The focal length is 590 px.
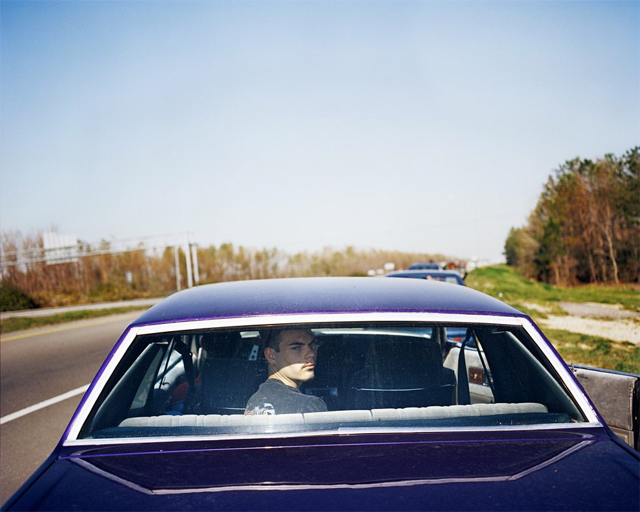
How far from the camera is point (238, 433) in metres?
2.25

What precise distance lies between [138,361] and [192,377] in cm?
94

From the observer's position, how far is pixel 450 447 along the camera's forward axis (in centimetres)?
204

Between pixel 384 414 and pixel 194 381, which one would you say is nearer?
pixel 384 414

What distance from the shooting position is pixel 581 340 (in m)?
11.8

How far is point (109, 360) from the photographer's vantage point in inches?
96.6

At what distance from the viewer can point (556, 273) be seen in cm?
4547

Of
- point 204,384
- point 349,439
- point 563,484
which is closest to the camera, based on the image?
point 563,484

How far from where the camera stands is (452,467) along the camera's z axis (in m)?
1.85

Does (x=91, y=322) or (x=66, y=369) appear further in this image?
(x=91, y=322)

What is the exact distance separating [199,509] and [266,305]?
107 cm

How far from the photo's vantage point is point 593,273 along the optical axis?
4031cm

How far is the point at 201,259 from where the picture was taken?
63.8 metres

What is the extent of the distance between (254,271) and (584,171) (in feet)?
114

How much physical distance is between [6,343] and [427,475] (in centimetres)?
1656

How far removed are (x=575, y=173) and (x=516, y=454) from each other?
5070cm

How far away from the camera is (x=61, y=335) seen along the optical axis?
17.0 metres

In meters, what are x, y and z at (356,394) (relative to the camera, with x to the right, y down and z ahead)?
(0.16, 0.61, 2.58)

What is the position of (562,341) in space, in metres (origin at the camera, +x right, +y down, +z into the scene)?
(4.86, 1.72, 11.80)

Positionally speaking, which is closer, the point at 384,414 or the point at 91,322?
the point at 384,414

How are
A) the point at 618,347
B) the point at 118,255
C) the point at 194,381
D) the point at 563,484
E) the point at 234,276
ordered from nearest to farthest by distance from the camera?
the point at 563,484 < the point at 194,381 < the point at 618,347 < the point at 118,255 < the point at 234,276

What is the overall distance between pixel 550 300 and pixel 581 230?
2069cm

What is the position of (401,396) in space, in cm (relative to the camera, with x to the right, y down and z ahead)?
(35, 61, 257)
